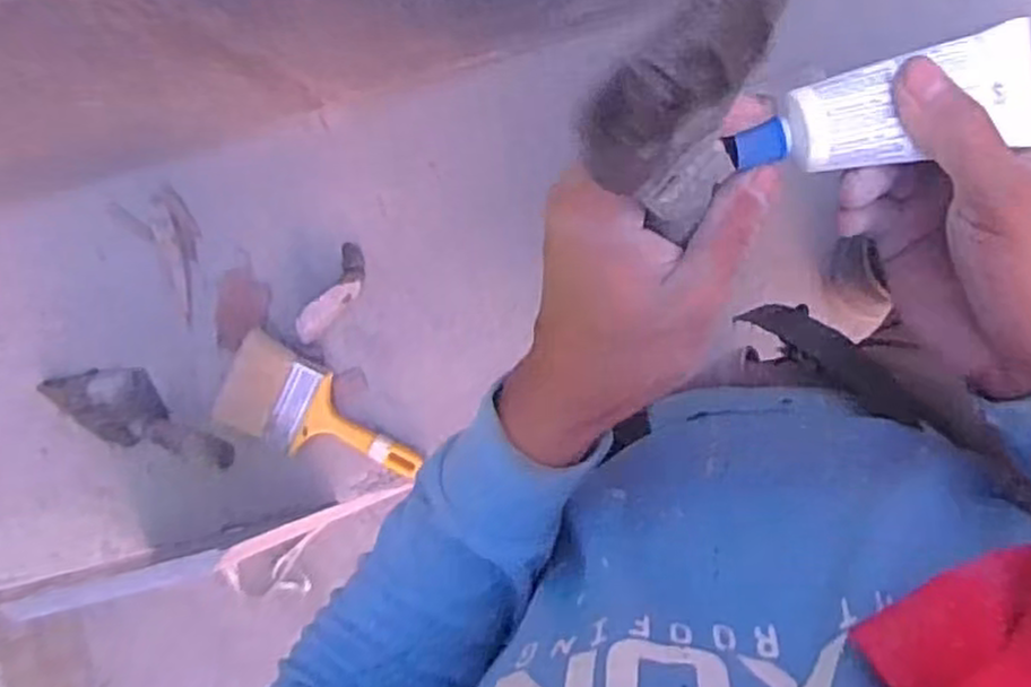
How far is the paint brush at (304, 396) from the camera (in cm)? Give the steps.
Edge pixels: (227, 369), (421, 466)
Actual span parallel to the image plane ≈ 22.4 cm
Span in pixels = √((421 - 227)² + (466 - 369)²) = 217 px
Focal length ≈ 820 px
Distance from the camera = focal length × actual span / span in pixels = 820 × 22.4 / 217 = 84.6 cm
